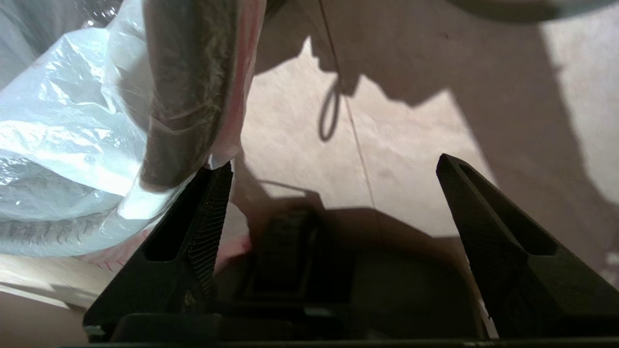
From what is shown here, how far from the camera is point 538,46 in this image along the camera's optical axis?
0.291 meters

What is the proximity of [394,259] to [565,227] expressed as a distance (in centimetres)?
22.9

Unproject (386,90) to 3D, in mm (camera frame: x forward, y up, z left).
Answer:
(348, 93, -84)

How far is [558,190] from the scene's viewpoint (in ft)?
1.246

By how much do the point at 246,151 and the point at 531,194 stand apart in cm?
37.9

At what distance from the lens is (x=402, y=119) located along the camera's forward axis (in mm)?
365

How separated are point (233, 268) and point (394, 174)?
0.807ft

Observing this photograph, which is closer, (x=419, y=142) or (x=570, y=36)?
(x=570, y=36)

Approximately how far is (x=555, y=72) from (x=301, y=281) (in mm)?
352

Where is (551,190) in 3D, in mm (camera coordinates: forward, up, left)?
(383, -22, -299)

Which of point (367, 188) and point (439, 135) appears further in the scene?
point (367, 188)

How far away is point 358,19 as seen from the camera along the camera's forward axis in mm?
309

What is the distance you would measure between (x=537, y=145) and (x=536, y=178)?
4.9cm

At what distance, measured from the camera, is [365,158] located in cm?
40.9

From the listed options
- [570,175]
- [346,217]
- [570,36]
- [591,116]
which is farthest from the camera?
[346,217]

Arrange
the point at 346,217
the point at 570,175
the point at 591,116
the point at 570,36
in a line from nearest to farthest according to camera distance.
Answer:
the point at 570,36
the point at 591,116
the point at 570,175
the point at 346,217

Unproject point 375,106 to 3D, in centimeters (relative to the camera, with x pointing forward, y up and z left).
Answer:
(36.1, 7.8, -7.5)

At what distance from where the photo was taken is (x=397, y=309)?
0.372 m

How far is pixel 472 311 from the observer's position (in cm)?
41.7

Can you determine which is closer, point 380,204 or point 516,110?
point 516,110

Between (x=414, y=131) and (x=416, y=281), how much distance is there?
0.211 metres

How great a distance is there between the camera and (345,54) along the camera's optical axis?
33.3 cm

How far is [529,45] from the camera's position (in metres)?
0.293
